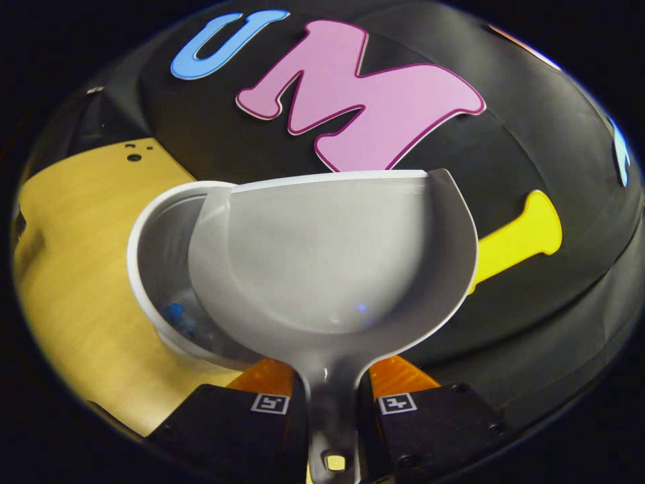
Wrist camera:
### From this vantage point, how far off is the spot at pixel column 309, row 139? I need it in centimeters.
The spot at pixel column 309, row 139 lies at roughly 36.1cm from the camera.

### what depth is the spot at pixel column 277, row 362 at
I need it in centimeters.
Along the camera's viewing axis, the spot at pixel column 277, row 362 is 10.2cm out.

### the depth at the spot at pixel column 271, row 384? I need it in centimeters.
The camera is separated from the spot at pixel column 271, row 384 by 7.8cm.

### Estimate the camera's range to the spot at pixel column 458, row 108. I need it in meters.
The spot at pixel column 458, row 108 has a depth from the camera of 0.229m.

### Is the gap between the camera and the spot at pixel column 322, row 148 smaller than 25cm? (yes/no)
no

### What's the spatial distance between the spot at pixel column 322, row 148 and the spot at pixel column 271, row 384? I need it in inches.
The spot at pixel column 271, row 384 lies at a distance from the spot at pixel column 322, row 148 of about 15.4in.

